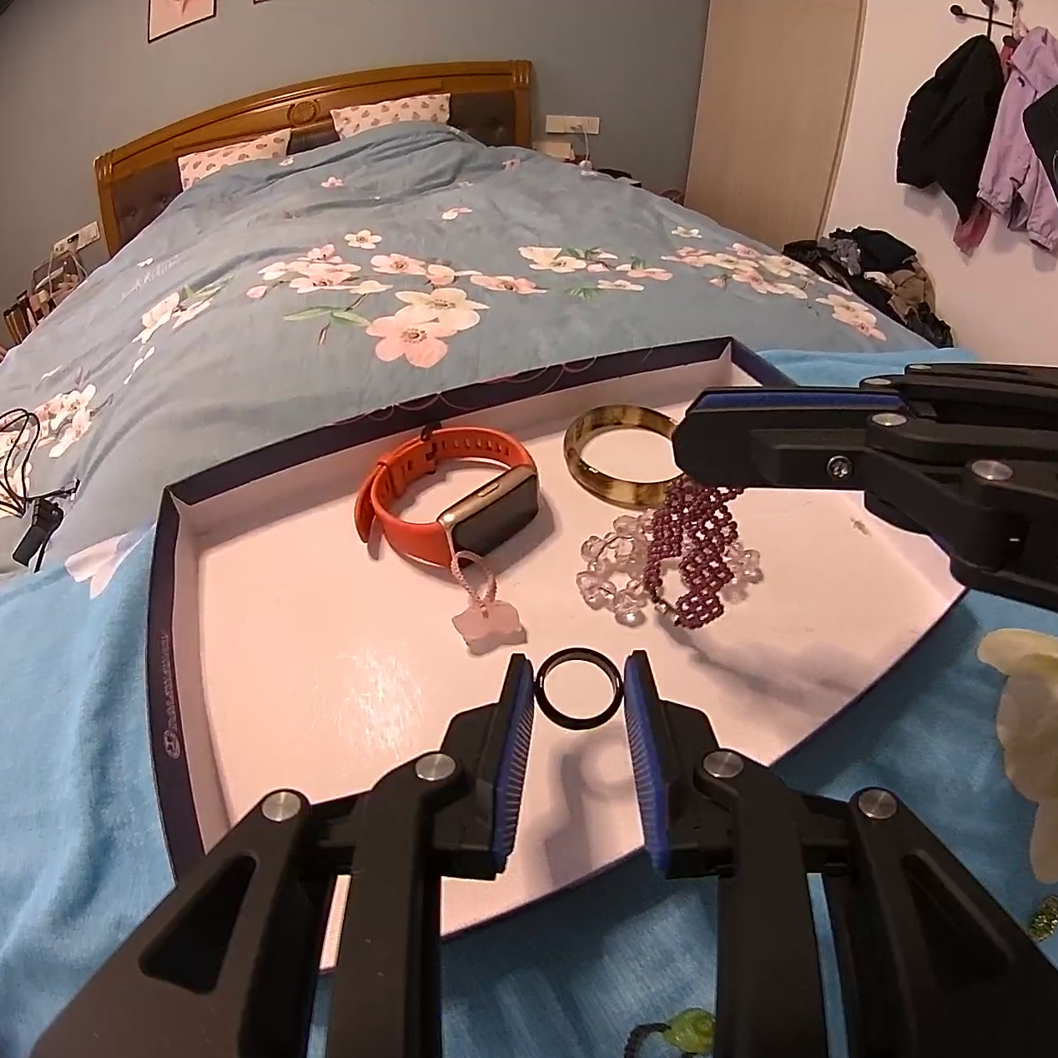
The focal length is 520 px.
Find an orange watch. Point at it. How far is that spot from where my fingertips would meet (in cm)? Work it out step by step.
Where the fingertips would meet: pixel (575, 672), depth ≈ 13.1 cm
Orange watch: pixel (497, 510), depth ≈ 18.3 cm
Ahead = object depth - fingertip depth = 18.3 - 13.1 = 5.2 cm
Right of the fingertips ≈ -2.8 cm
Down from the fingertips ≈ -4.5 cm
Straight-line distance = sqrt(ahead^2 + right^2 + down^2) = sqrt(5.2^2 + (-2.8)^2 + (-4.5)^2) = 7.4 cm
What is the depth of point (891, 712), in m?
0.16
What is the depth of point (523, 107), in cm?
152.9
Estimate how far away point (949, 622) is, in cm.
18.4
